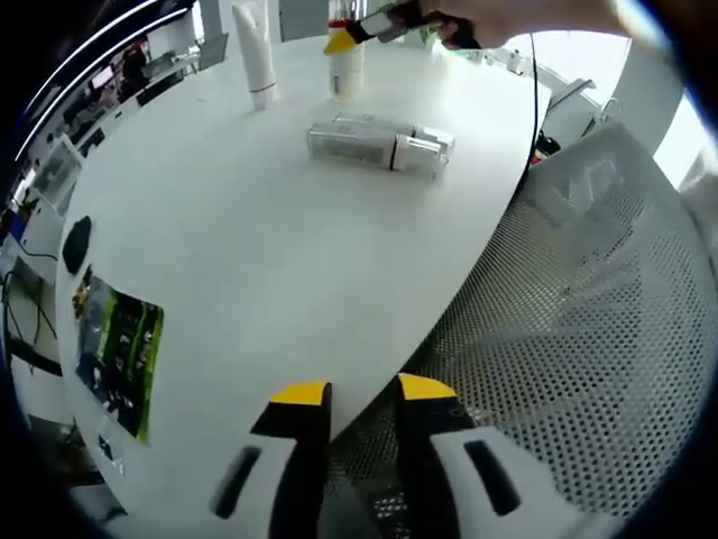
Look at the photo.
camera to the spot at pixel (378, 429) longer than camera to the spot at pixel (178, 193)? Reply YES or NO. NO
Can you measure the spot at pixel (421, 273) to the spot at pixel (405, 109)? That's roughly 25.8 centimetres.
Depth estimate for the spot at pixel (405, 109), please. Somewhere near 27.7 centimetres.
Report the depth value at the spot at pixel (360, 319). 14.5 centimetres.
